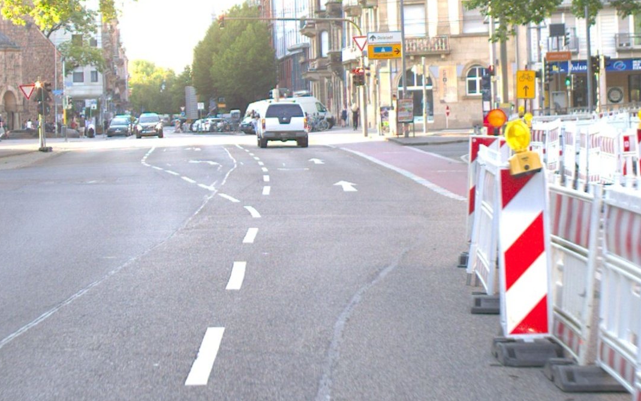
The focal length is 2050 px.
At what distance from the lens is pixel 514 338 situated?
14265mm

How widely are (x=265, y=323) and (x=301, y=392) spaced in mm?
3651

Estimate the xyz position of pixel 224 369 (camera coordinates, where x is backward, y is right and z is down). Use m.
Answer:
(-12.45, -0.58, 1.01)

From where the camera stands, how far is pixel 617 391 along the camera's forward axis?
11166mm

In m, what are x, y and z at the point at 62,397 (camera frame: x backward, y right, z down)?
(-11.26, -1.42, 1.07)

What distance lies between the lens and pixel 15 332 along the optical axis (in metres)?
14.5

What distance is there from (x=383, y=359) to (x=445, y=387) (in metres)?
1.33

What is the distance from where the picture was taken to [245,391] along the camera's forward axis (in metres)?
11.5

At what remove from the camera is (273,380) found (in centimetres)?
1193

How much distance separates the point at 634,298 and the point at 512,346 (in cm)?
250

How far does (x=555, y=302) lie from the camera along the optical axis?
489 inches

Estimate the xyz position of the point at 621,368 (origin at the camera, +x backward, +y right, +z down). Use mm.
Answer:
(-11096, 1612, 893)

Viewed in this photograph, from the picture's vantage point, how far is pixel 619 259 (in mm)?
11216

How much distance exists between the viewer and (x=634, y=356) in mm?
10788

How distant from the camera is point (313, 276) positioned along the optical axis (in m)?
19.2
